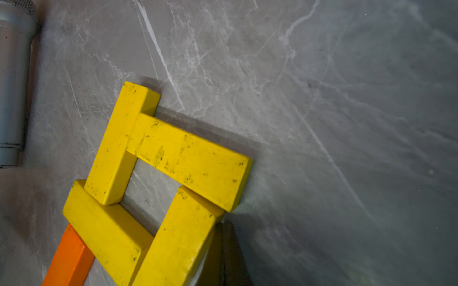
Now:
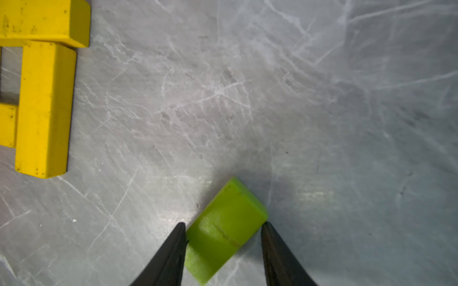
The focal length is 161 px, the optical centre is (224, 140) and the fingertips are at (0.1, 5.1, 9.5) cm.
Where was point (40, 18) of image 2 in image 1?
[200, 172]
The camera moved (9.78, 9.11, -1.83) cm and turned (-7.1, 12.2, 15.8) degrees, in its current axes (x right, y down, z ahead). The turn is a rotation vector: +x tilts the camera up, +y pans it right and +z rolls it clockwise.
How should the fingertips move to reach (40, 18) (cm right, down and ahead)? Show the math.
In image 1: (200, 172)
Lens distortion: small
Corrected for the turn = (200, 172) rotated by (7.1, -12.2, -15.8) degrees = (172, 163)
Shift in y = 163 - 18 = 145 px
Pixels from centre = 163 - 140 = 23 px
Depth = (focal length * move down - pixels from centre * move ahead) / shift = (161 * 9.11 - 23 * (-1.83)) / 145 = (1466.71 - (-42.09)) / 145 = 1508.8 / 145 = 10.4 cm
Right of the camera: about -12.0 cm
Down from the camera: about -7.4 cm
Offset = (right, down, depth) - fingertips = (-12.0, -7.4, 10.4) - (0.1, 5.1, 9.5) = (-12.1, -12.5, 0.9) cm
Between the fingers? no
